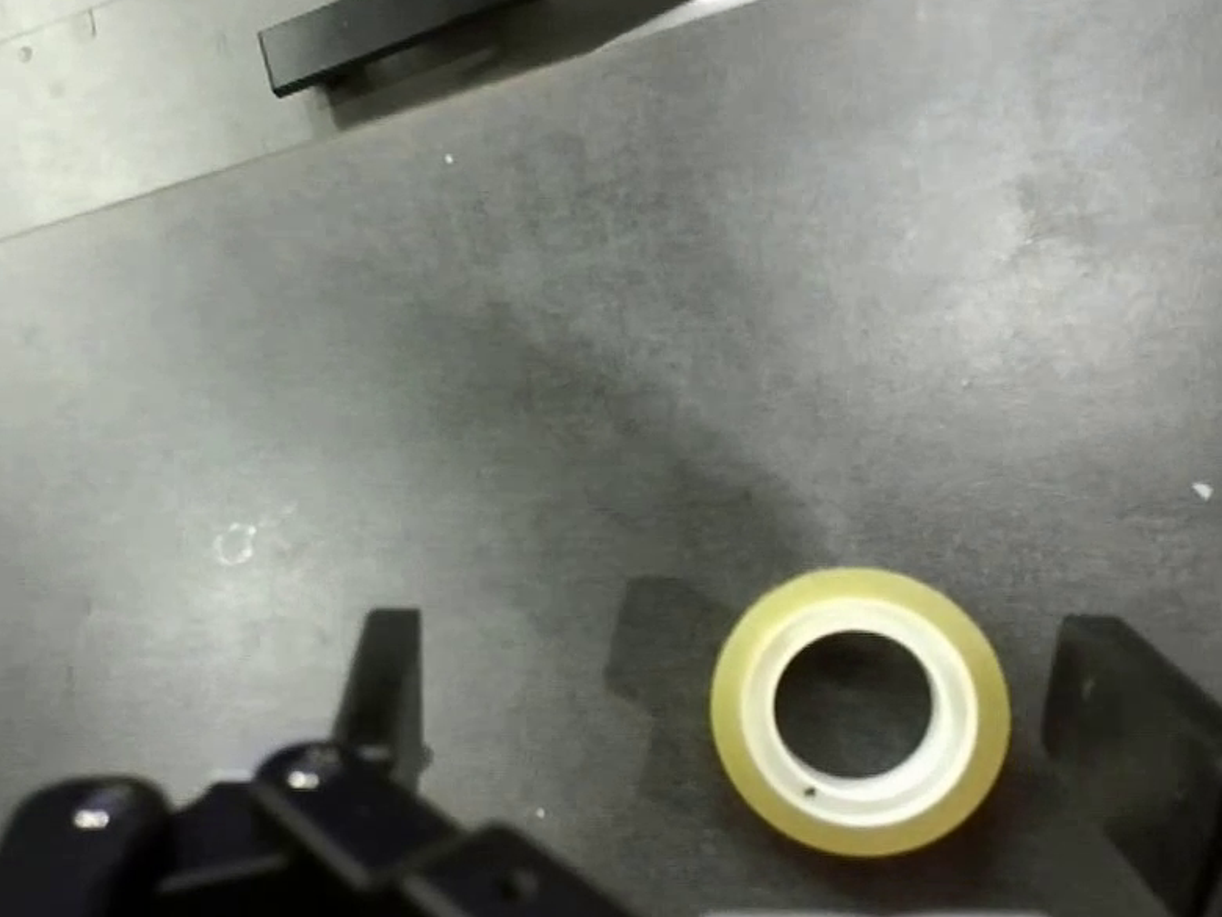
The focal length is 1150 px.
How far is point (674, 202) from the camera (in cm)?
20.6
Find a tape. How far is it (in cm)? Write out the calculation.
Pixel: (860, 594)
Endpoints: (708, 713), (1011, 713)
Size in the image = 1011 - 708 = 303 px
Physical size: about 4.7 cm
Depth = focal length * physical size / size in the image = 1150 * 4.7 / 303 = 17.8 cm
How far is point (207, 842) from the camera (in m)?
0.110
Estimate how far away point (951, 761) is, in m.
0.181
